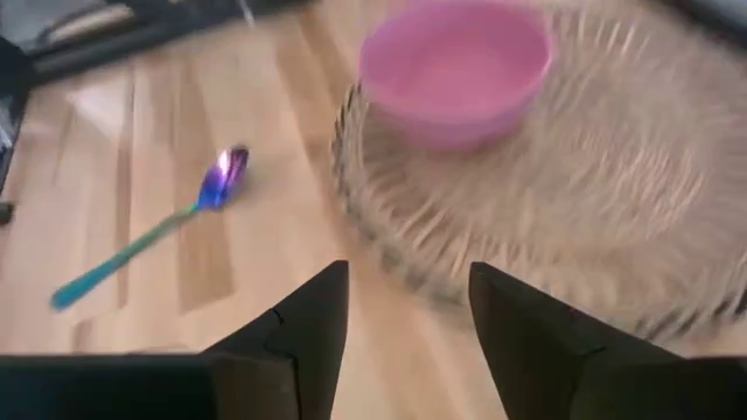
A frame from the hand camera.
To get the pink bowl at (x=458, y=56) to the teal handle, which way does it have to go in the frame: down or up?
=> down
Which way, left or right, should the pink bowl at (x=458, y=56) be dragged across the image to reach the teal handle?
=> left
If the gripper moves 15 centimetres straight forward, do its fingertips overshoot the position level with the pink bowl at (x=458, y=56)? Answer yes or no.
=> no
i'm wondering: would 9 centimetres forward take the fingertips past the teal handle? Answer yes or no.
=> no
